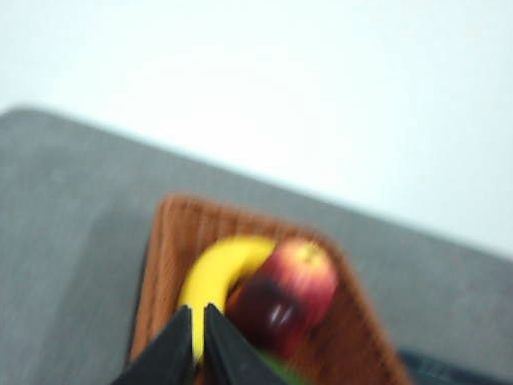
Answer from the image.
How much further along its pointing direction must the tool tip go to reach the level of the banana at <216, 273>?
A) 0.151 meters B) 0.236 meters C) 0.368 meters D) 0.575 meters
B)
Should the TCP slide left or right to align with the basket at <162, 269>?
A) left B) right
A)
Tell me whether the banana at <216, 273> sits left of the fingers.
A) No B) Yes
A)
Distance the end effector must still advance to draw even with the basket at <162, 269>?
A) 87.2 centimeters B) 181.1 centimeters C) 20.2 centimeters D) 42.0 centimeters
C)
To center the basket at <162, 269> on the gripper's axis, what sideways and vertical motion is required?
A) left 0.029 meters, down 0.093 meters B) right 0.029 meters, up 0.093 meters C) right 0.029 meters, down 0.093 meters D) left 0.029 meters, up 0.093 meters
A)
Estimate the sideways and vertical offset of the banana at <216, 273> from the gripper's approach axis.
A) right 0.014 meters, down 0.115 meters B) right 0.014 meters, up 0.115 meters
A)
